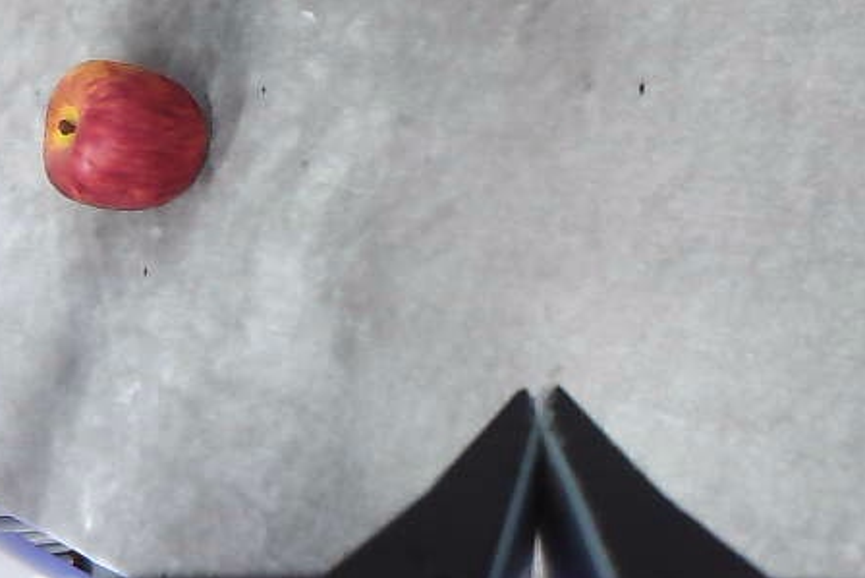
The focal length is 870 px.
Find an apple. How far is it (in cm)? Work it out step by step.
Pixel: (124, 128)
Opposite edges: (117, 207), (134, 67)
Span in pixels = √((134 − 117)² + (207 − 67)²) = 141 px
Physical span ≈ 6.9 cm
Distance from the camera = focal length × physical span ÷ span in pixels = 870 × 6.9 ÷ 141 = 42.6 cm
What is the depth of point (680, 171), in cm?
32.1
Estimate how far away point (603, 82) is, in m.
0.345
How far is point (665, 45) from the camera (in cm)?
33.3
